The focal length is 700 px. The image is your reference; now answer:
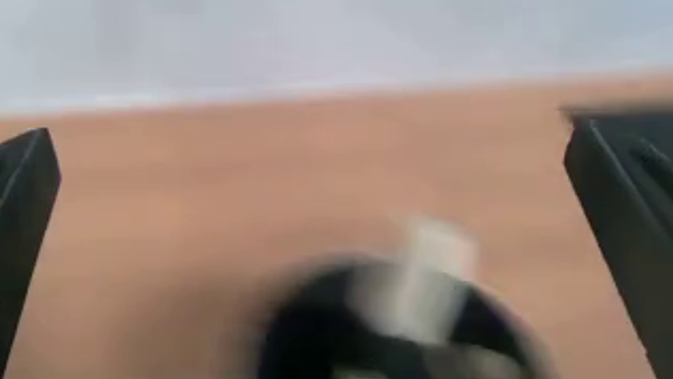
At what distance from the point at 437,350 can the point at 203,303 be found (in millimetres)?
285

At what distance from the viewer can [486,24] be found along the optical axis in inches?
34.27

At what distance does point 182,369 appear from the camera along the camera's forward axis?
513 millimetres

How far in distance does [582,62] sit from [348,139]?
39.2cm

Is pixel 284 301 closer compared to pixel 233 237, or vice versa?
pixel 284 301

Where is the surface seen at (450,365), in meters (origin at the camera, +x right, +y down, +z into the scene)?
(0.051, 0.080, 0.321)

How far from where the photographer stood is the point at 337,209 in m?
0.675

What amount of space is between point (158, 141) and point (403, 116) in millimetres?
287

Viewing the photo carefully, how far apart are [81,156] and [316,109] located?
269mm

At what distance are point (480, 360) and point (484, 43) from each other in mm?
636

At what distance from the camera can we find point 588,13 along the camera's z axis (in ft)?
2.968

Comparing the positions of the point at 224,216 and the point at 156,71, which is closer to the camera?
the point at 224,216

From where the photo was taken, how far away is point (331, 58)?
83.7 centimetres

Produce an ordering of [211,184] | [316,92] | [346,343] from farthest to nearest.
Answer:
1. [316,92]
2. [211,184]
3. [346,343]

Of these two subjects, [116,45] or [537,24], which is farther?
[537,24]

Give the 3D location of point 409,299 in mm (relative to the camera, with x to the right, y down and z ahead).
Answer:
(35, 54, 344)

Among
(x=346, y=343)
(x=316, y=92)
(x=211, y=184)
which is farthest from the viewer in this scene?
(x=316, y=92)

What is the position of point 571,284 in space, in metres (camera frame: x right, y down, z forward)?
(0.213, 0.087, 0.651)

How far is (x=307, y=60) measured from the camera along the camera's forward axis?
830 millimetres

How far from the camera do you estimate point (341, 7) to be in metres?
0.793

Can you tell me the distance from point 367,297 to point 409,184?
0.391 metres

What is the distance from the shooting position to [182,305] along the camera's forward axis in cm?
55.7

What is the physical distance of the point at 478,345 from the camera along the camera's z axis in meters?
0.332
